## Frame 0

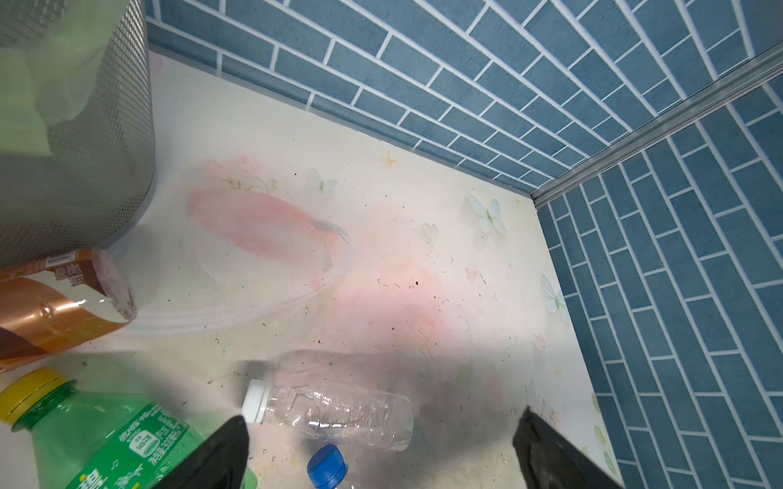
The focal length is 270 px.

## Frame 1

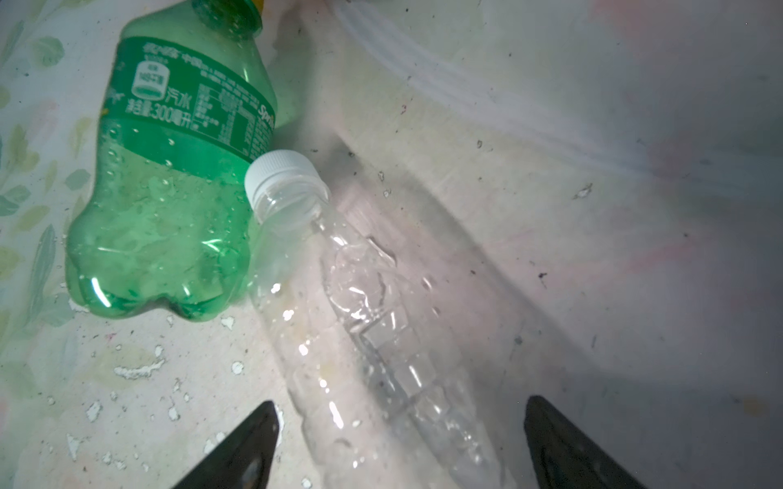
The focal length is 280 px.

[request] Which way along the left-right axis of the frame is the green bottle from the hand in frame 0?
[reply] left
